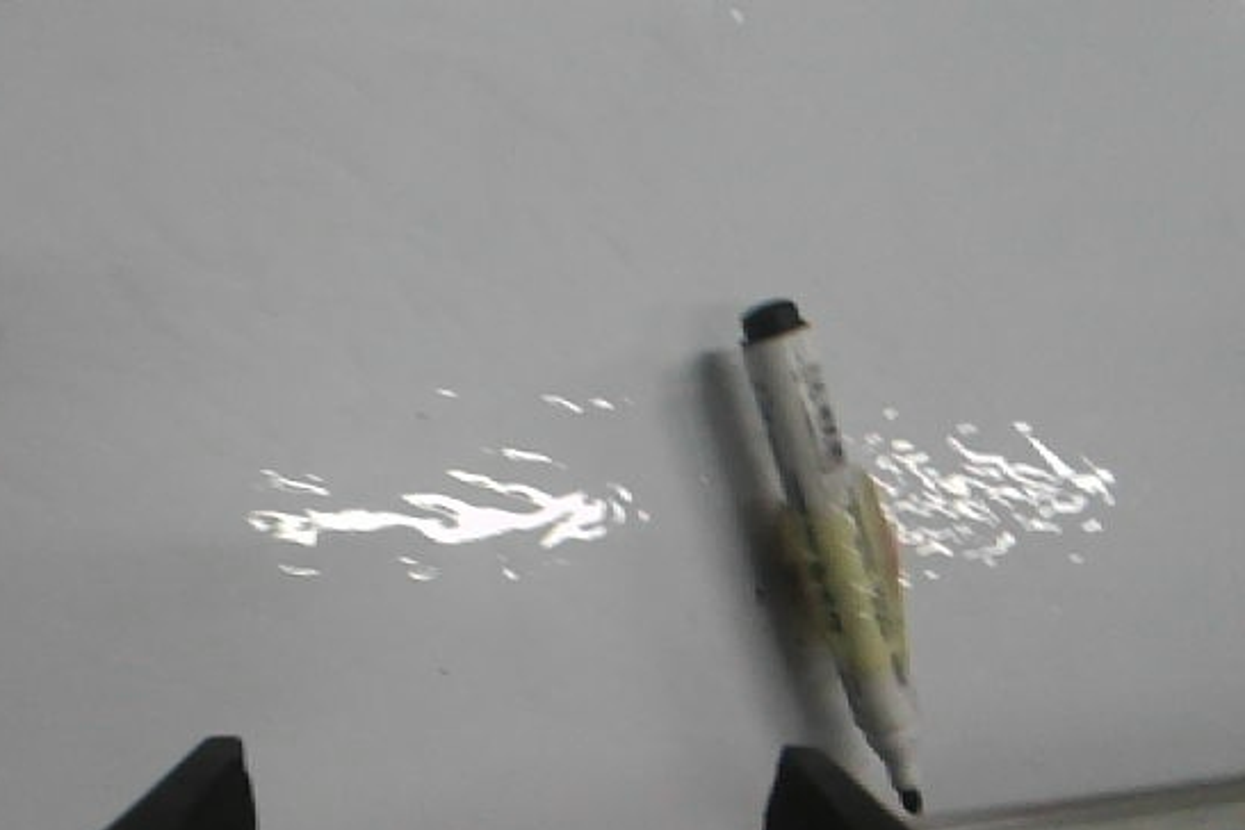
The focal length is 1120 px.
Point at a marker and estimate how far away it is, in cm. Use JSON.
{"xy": [837, 534], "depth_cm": 25.6}
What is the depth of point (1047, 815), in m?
0.311
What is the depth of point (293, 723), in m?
0.249
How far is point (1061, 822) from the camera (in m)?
0.311
